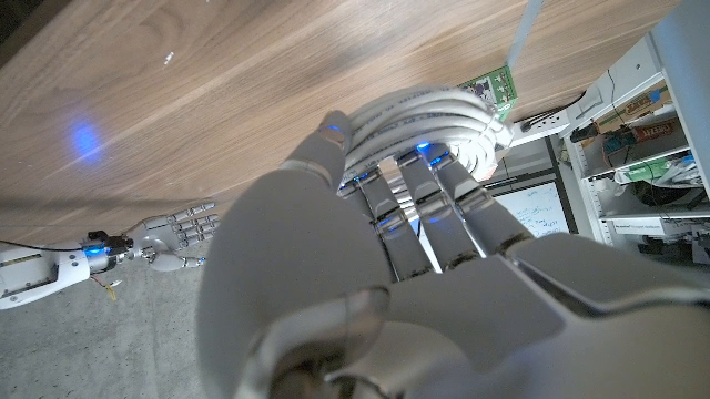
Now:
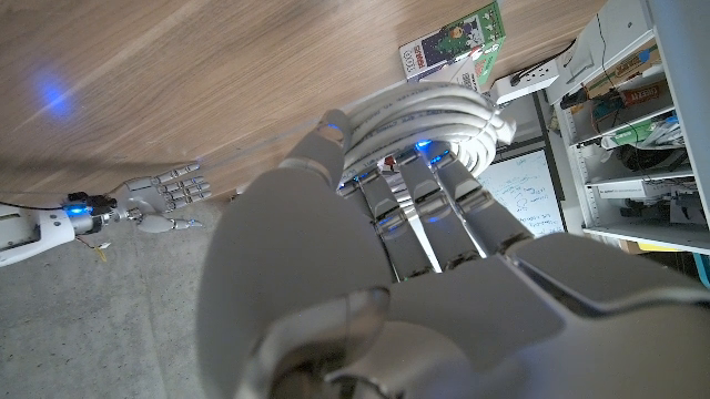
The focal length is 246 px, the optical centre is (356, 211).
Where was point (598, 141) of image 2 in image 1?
[611, 175]
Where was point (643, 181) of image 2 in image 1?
[661, 218]
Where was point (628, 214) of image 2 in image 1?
[647, 251]
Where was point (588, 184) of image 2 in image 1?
[602, 218]
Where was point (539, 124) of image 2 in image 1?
[549, 156]
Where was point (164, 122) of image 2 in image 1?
[185, 167]
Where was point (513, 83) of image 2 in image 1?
[524, 129]
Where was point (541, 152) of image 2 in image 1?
[552, 184]
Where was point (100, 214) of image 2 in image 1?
[116, 254]
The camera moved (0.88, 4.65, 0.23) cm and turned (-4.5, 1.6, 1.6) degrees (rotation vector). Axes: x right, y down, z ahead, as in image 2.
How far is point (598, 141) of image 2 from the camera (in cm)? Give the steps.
Same point in image 1: (611, 175)
Lens distortion: small
Without the rotation = (611, 175) rotated by (4.5, -1.6, -1.6) degrees = (600, 149)
Disparity in y = 149 - 141 = 8 px, too small to triangulate
Depth by eye ≈ 177.8 cm
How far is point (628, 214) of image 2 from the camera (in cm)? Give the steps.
Same point in image 1: (647, 251)
Lens distortion: small
Without the rotation = (647, 251) rotated by (4.5, -1.6, -1.6) degrees = (629, 223)
Disparity in y = 223 - 214 = 9 px, too small to triangulate
Depth by eye ≈ 181.4 cm
